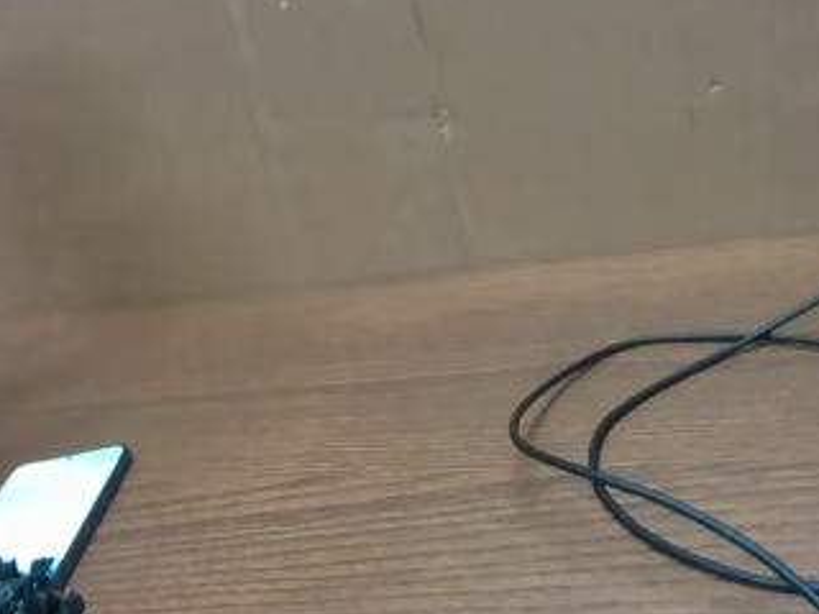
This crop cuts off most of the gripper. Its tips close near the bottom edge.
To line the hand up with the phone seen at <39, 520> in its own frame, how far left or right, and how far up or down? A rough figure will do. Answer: Left 23cm; down 22cm.
